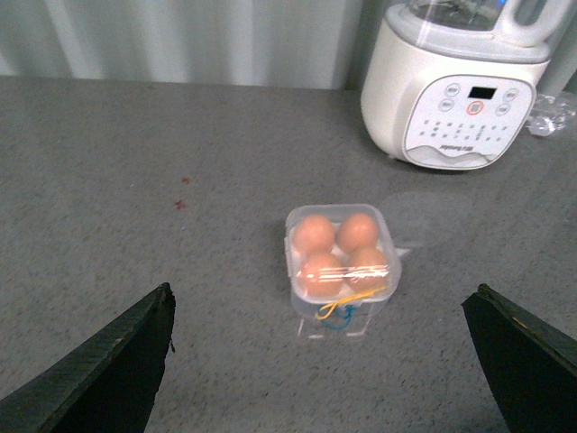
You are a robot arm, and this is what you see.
Prompt: Can I get the width of the brown egg at (357, 232)? Measure in cm.
Response: approx. 4.3cm

Prompt: Estimate the camera's range to the brown egg at (357, 232). Measure in cm.
Response: approx. 35.0cm

